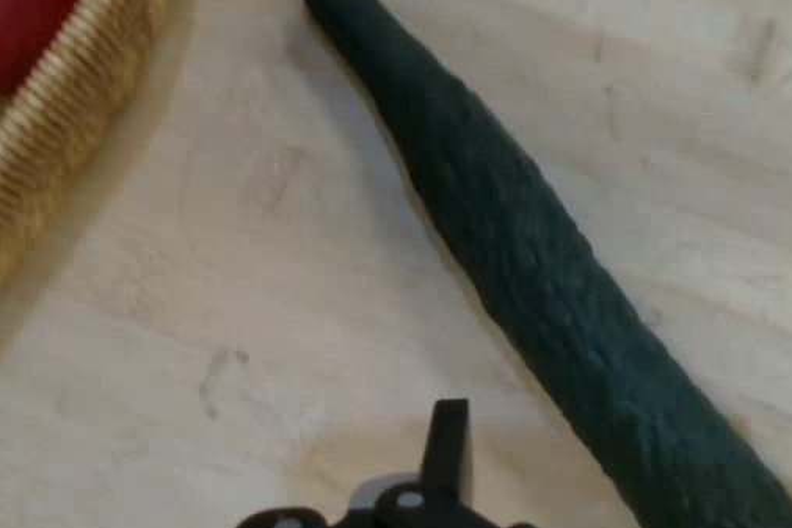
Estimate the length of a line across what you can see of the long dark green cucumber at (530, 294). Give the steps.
Actual size ≈ 3.6 cm
Endpoints: (494, 322), (590, 248)
Size in the image = sqrt((590 - 494)^2 + (322 - 248)^2) = 121 px
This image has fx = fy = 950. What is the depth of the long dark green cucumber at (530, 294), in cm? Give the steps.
Distance from the camera = focal length * actual size / size in the image = 950 * 3.6 / 121 = 28.3 cm
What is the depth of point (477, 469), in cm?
29.1
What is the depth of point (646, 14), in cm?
32.1
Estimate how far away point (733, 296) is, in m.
0.299
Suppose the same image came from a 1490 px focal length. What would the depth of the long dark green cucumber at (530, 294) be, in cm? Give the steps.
Distance from the camera = focal length * actual size / size in the image = 1490 * 3.6 / 121 = 44.3 cm
